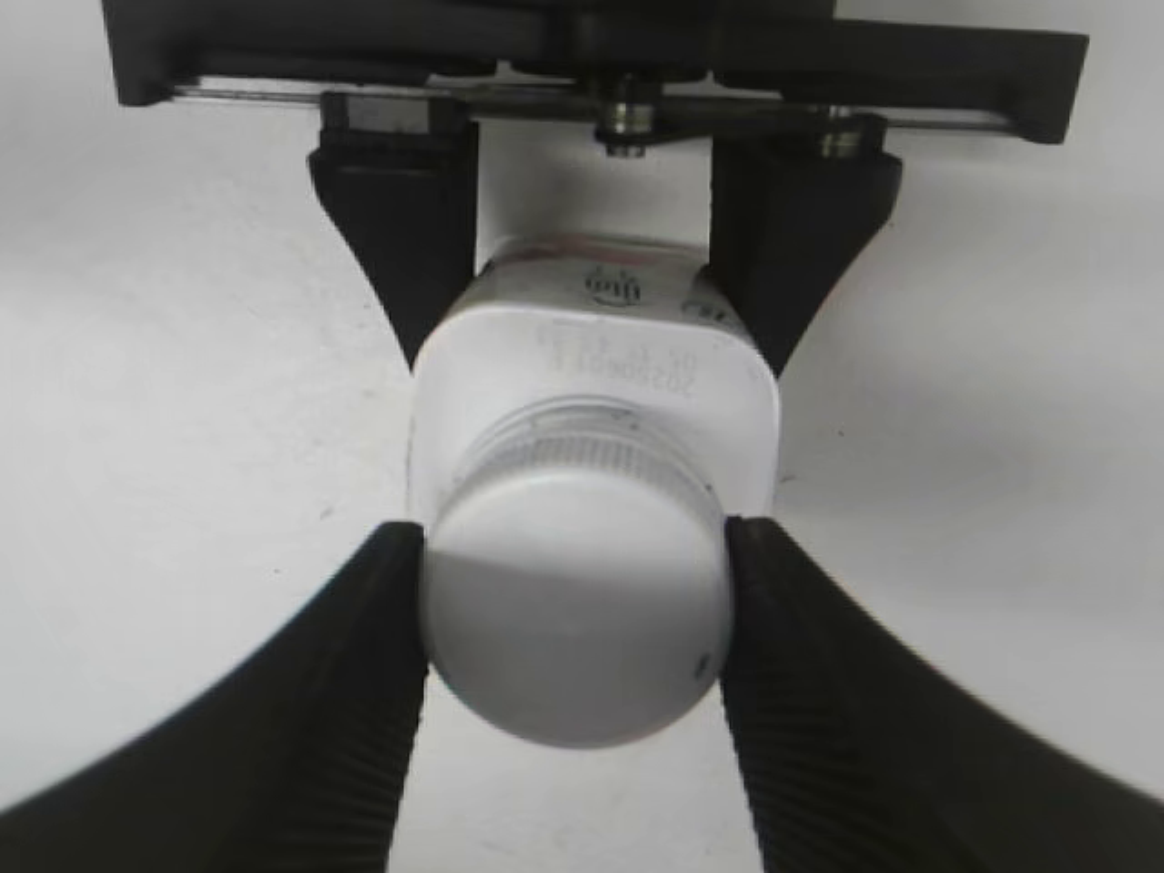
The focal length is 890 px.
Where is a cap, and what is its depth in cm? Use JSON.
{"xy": [573, 610], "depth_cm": 10.8}
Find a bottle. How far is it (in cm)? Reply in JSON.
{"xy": [601, 355], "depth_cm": 13.2}
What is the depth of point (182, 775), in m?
0.07
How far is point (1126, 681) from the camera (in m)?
0.25
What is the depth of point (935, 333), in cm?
23.1
